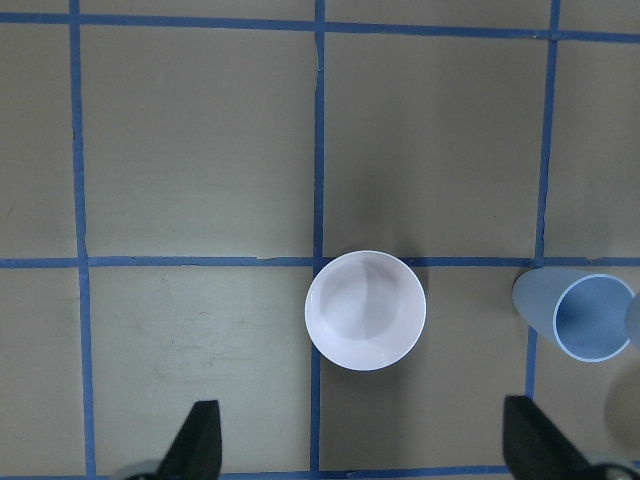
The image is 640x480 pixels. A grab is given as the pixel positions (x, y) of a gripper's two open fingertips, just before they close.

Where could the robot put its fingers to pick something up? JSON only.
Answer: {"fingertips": [[378, 320], [434, 314]]}

